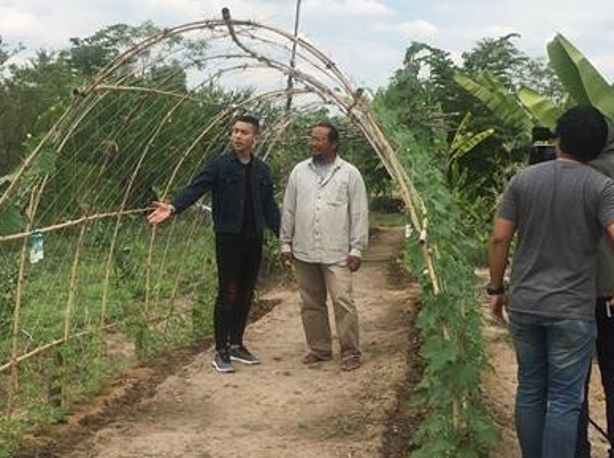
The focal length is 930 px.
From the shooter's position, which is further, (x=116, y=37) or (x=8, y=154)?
(x=8, y=154)

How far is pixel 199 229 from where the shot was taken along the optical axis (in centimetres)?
961

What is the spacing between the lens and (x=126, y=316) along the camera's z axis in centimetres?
830

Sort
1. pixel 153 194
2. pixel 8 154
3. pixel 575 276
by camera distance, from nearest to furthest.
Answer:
pixel 575 276
pixel 153 194
pixel 8 154

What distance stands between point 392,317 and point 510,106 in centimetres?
359

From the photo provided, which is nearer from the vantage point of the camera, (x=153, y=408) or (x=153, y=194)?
(x=153, y=408)

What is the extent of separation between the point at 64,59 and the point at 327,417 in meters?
13.9

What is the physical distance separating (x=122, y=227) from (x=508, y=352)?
3.98 metres

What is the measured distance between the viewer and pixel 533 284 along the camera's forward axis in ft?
14.1

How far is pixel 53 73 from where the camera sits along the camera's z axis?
16.9 meters

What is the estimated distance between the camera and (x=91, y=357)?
714 cm

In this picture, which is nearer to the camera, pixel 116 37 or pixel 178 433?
pixel 178 433

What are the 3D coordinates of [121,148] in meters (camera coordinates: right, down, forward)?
(-1.44, -0.63, 7.16)

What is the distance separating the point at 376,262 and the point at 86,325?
7.50 metres

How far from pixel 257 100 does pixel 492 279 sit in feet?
12.1

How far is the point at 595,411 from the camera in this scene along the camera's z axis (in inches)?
238

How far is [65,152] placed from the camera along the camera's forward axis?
23.6ft

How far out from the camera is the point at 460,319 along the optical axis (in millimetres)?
4611

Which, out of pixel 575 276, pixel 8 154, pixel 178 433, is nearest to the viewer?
pixel 575 276

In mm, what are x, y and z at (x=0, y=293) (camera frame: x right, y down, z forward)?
(-2034, 432, 6134)

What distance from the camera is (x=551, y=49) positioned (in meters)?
5.32

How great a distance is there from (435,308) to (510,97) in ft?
7.87

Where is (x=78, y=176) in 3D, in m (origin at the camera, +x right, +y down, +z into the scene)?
(-1.75, -0.40, 7.09)
